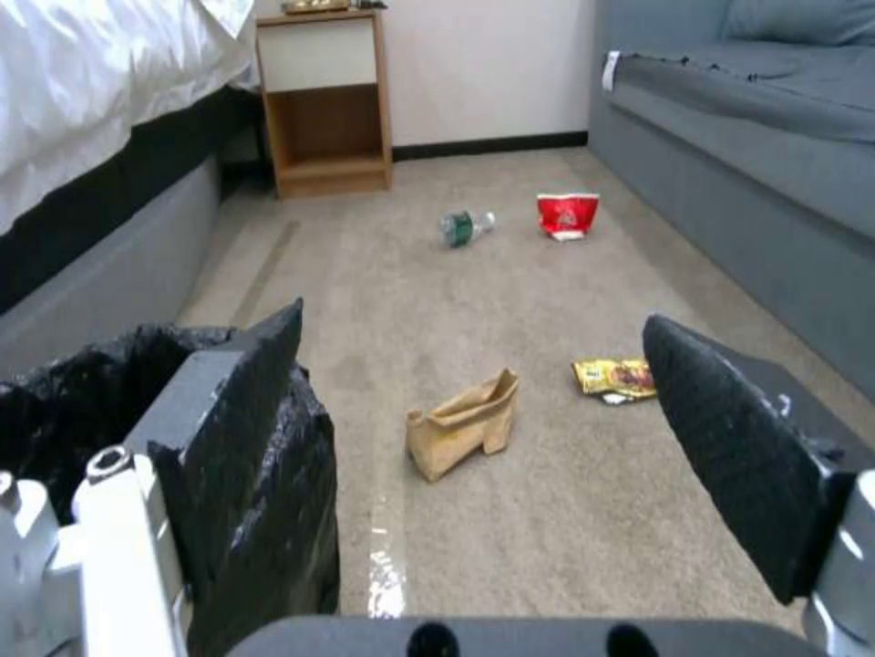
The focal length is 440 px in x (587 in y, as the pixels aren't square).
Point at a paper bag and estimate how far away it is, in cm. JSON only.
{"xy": [464, 423], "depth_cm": 63.3}
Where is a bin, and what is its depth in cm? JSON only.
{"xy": [82, 402], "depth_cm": 34.9}
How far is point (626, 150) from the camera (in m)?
1.435
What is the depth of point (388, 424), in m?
0.696
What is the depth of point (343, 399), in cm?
74.5
